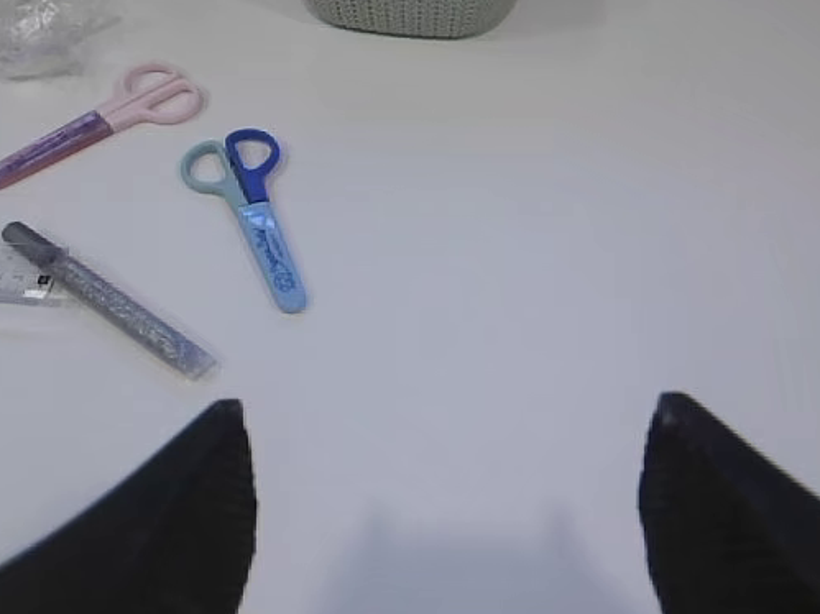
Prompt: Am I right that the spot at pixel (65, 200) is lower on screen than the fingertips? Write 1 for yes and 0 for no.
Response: 0

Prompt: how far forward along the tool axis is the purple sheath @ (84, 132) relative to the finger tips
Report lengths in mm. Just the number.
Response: 339

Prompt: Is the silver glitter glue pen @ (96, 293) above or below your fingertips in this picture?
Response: above

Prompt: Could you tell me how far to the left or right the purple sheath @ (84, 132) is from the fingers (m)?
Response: left by 0.192

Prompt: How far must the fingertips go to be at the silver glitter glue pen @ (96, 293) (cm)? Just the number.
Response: 30.7

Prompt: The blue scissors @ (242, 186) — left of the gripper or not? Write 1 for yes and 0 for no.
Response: 1

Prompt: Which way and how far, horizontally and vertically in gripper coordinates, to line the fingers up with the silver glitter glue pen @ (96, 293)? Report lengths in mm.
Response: left by 159 and down by 102

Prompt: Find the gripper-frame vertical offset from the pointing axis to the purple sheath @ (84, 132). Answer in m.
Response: down by 0.052

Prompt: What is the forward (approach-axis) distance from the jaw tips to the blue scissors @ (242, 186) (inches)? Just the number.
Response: 12.1

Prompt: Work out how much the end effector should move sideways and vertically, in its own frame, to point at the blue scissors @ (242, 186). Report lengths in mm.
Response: left by 102 and down by 73

